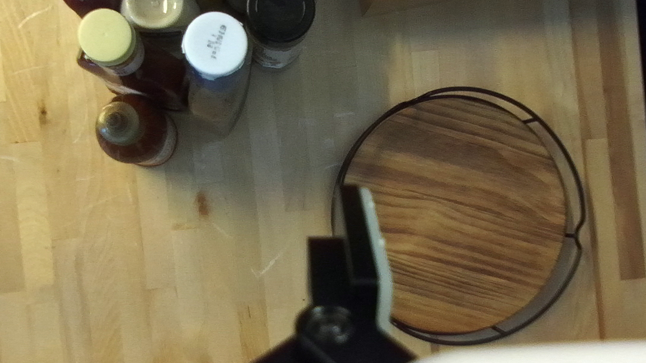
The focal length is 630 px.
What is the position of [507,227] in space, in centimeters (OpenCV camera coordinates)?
(17.9, 4.5, 62.1)

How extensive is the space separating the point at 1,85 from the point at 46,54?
5.2 cm

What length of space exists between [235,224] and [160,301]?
0.342ft

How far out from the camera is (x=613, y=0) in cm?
66.8

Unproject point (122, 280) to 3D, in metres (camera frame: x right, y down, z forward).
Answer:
(-0.194, 0.095, 0.597)

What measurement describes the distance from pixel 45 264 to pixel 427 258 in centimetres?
36.5

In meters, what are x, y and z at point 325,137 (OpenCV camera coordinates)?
(0.003, -0.043, 0.626)

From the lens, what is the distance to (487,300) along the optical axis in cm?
61.5

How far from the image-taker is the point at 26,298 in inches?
23.02

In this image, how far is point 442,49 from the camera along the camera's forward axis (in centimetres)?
64.4

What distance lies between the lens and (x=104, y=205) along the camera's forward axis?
23.49 inches

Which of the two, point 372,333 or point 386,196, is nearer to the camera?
point 372,333

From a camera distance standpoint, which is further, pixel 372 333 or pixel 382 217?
pixel 382 217

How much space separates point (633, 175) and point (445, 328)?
0.256m

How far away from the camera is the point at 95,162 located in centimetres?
59.7

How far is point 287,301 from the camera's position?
0.617m

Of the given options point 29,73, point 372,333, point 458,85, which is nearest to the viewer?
point 372,333

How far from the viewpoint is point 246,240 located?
61.4 cm

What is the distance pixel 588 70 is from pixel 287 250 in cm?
35.9

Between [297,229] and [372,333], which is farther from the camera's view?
[297,229]

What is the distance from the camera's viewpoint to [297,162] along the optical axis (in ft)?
2.041

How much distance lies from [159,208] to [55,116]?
13.2 centimetres

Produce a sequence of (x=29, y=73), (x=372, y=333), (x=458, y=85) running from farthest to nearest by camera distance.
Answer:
(x=458, y=85) → (x=29, y=73) → (x=372, y=333)
